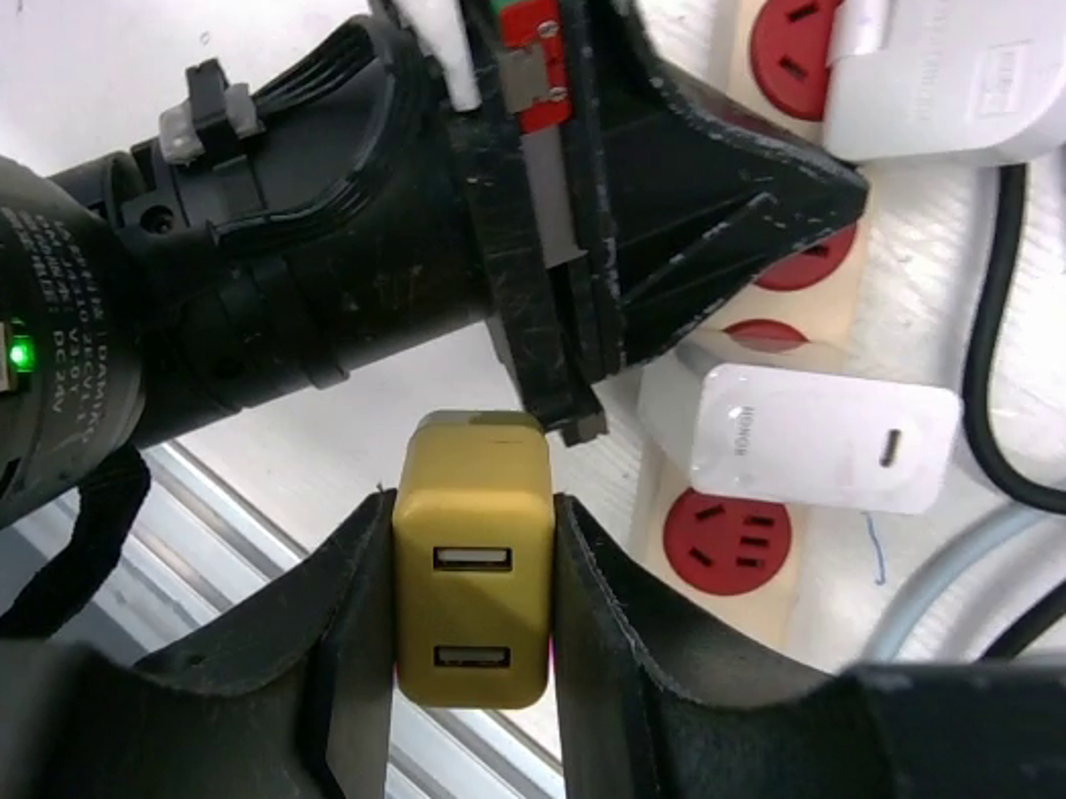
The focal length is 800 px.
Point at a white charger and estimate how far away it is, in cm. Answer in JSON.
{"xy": [788, 436], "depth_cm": 16.3}
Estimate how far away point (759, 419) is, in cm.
16.3
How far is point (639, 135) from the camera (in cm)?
14.9
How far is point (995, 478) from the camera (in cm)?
22.0
